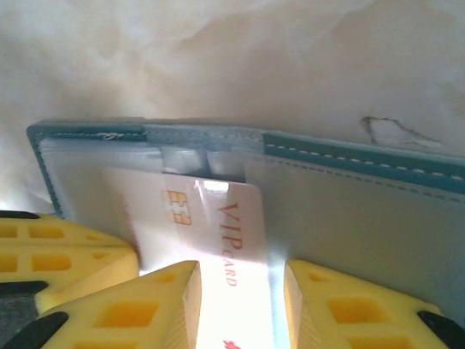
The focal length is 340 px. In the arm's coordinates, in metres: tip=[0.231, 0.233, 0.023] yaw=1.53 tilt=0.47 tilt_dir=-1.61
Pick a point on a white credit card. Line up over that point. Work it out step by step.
White credit card: at (198, 222)
Where the gripper would land: (250, 265)
Error right in the picture: about -0.016 m
Error up in the picture: about 0.010 m
Picture right, in the arm's axes = (cos(yaw), sin(yaw)) = (cos(1.53), sin(1.53)) = (0.041, 0.999)
Picture up, in the arm's axes = (-sin(yaw), cos(yaw)) = (-0.999, 0.041)
Move = error right * picture right + error up * picture up = -0.016 * (0.041, 0.999) + 0.010 * (-0.999, 0.041) = (-0.011, -0.016) m
New position = tip + move = (0.231, 0.233) + (-0.011, -0.016) = (0.220, 0.217) m
Length of the move = sqrt((-0.011)^2 + (-0.016)^2) = 0.019 m
Lined up already (within 0.02 m)? 0.019 < 0.02, so yes
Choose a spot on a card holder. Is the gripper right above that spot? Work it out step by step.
Card holder: at (369, 214)
Where the gripper would land: (250, 265)
Error right in the picture: about 0.029 m
Error up in the picture: about 0.026 m
Picture right, in the arm's axes = (cos(yaw), sin(yaw)) = (cos(1.53), sin(1.53)) = (0.041, 0.999)
Picture up, in the arm's axes = (-sin(yaw), cos(yaw)) = (-0.999, 0.041)
Move = error right * picture right + error up * picture up = 0.029 * (0.041, 0.999) + 0.026 * (-0.999, 0.041) = (-0.025, 0.030) m
New position = tip + move = (0.231, 0.233) + (-0.025, 0.030) = (0.206, 0.263) m
Length of the move = sqrt((-0.025)^2 + 0.030^2) = 0.039 m
Lined up (within 0.02 m)? 0.039 >= 0.02, so no
